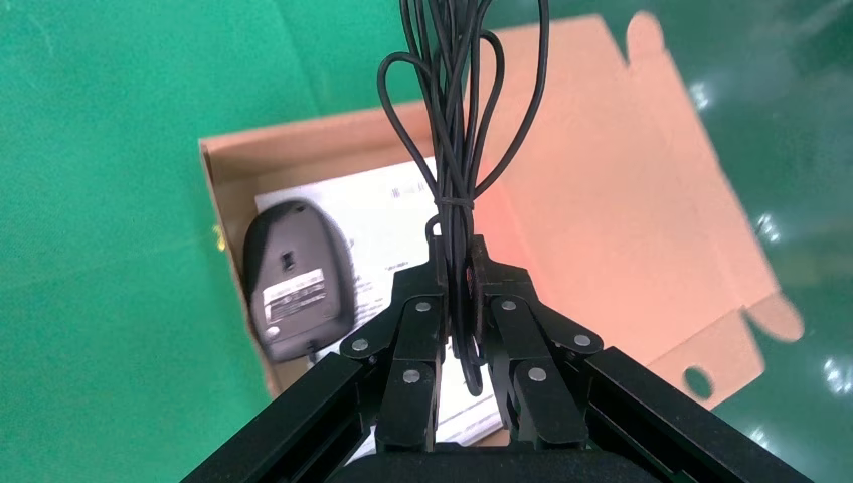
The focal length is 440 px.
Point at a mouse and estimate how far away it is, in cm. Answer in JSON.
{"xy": [297, 262], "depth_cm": 24.7}
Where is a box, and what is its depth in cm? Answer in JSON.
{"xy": [609, 211], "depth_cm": 38.3}
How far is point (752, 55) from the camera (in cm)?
55.6
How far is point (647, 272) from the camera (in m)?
0.38
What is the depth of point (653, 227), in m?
0.40
